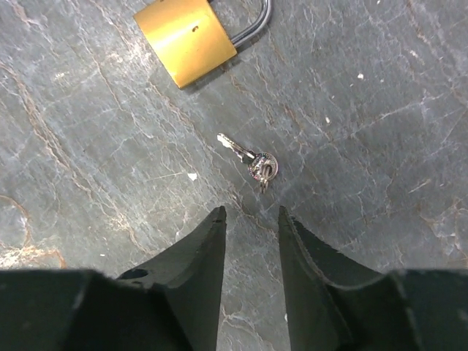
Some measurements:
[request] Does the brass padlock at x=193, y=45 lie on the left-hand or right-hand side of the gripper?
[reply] Left, as far as I can tell.
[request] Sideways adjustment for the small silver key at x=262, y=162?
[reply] Looks like 0.5 centimeters right.
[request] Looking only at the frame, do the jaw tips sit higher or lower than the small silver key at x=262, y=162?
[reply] In the frame, the jaw tips appear lower than the small silver key at x=262, y=162.
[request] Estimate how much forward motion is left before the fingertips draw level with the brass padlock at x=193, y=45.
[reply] Looks like 4.9 centimeters.
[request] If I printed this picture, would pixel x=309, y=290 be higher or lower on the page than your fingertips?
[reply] Pixel x=309, y=290 is lower in the picture.
